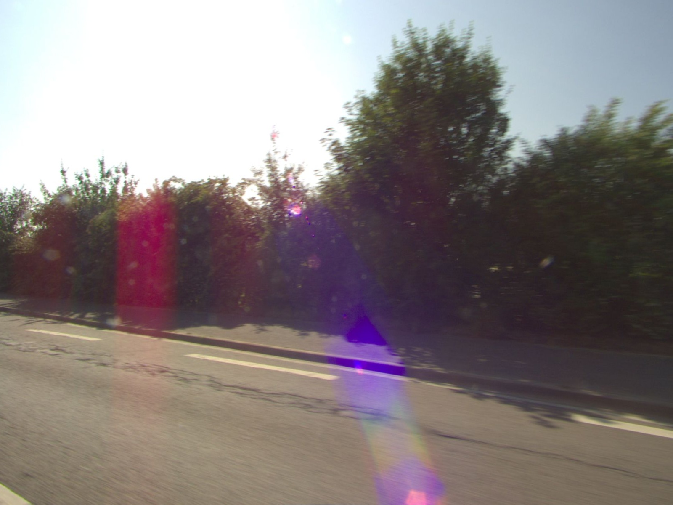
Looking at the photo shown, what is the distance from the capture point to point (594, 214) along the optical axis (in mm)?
7244

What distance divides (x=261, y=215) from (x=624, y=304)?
9768 mm

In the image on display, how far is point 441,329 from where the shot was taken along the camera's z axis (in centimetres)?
871

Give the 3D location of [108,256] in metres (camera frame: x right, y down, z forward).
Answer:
(-8.95, 0.14, 15.87)

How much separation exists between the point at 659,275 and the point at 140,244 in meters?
14.5

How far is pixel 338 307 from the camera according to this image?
10.2 metres

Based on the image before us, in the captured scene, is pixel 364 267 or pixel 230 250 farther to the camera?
pixel 230 250

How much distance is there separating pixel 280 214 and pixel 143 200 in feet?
16.0

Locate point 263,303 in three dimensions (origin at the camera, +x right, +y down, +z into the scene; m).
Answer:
(-2.05, 1.37, 11.41)

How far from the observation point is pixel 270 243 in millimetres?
11689

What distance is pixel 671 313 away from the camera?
22.1 ft

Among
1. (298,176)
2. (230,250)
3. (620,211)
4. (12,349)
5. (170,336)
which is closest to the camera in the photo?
(620,211)

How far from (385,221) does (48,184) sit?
1805 cm

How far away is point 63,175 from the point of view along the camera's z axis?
16.3m

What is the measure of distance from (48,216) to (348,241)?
15.0 meters

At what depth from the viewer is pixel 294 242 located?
36.9 feet

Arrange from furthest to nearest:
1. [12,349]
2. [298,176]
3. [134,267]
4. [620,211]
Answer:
[134,267]
[298,176]
[12,349]
[620,211]

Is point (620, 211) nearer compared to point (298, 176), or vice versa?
point (620, 211)

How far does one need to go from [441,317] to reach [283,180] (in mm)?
6461

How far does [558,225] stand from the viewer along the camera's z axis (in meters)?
7.70

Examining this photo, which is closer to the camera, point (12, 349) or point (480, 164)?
point (12, 349)

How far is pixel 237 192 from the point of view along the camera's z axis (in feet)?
48.9

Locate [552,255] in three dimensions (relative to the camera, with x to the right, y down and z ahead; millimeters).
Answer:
(4013, 50, 7853)
